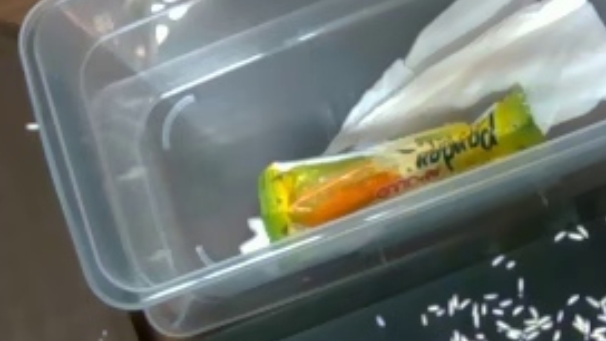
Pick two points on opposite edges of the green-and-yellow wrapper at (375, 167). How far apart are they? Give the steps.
True size ≈ 13.2 cm
Opposite edges: (261, 206), (531, 116)
Apparent size = √((531 − 261)² + (206 − 116)²) = 285 px
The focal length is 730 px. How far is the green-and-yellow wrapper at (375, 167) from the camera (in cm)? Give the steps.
Distance = focal length × true size / apparent size = 730 × 13.2 / 285 = 33.8 cm
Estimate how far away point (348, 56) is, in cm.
37.2
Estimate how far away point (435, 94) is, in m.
0.340
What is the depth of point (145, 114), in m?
0.374
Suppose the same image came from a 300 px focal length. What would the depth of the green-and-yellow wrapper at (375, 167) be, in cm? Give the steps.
Distance = focal length × true size / apparent size = 300 × 13.2 / 285 = 13.9 cm
